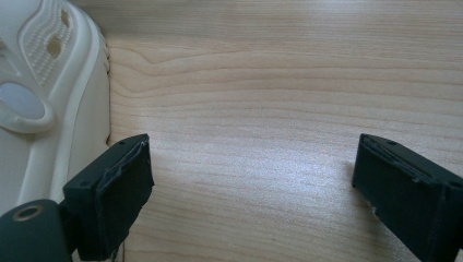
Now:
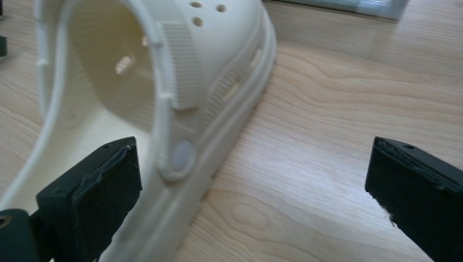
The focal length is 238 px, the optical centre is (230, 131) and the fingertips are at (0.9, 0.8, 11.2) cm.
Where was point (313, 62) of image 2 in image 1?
[139, 50]
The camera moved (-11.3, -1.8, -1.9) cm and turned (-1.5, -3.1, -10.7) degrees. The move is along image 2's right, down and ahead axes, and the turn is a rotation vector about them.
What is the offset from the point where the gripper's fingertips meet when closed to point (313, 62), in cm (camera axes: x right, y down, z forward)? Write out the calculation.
Match in image 1: (139, 50)
Lens distortion: small
With the camera's turn undone = (139, 50) rotated by (1.5, 3.1, 10.7) degrees = (170, 30)
Disparity in x = 170 - 313 = -143 px
Pixels from centre = 170 - 230 = -60 px
Depth = (focal length * move right - pixels from centre * move ahead) / disparity = (238 * (-11.3) - (-60) * (-1.9)) / (-143) = (-2689.4 - 114) / (-143) = -2803.4 / (-143) = 19.6 cm
Right of the camera = (x - centre x) * depth / focal length = (313 - 230) * 19.6 / 238 = 6.8 cm
Down from the camera = (y - centre y) * depth / focal length = (62 - 131) * 19.6 / 238 = -5.7 cm
Offset = (right, down, depth) - fingertips = (6.8, -5.7, 19.6) - (0.9, 0.8, 11.2) = (5.9, -6.5, 8.4) cm
Is that point where the fingertips would close? no
